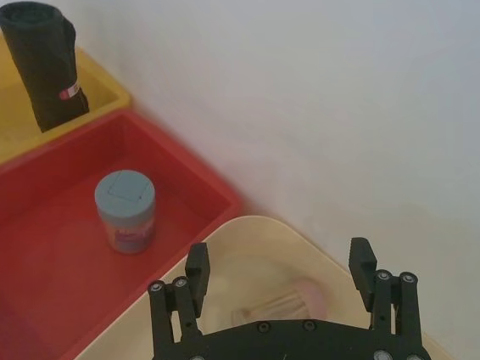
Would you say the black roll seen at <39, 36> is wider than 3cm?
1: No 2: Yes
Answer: 2
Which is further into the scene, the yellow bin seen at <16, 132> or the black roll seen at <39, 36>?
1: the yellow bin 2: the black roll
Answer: 1
